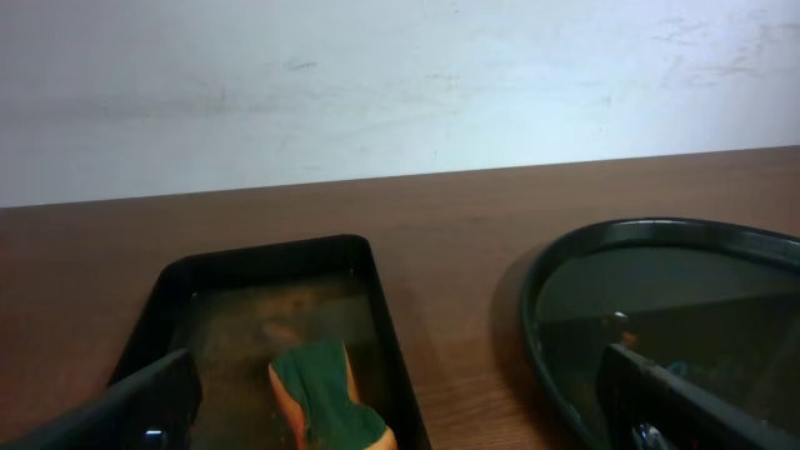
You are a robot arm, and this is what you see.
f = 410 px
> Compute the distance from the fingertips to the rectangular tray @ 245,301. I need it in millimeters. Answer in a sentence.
The rectangular tray @ 245,301 lies roughly 316 mm from the fingertips.
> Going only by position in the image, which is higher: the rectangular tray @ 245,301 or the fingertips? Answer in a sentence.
The rectangular tray @ 245,301 is higher in the image.
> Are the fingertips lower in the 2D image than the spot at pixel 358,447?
No.
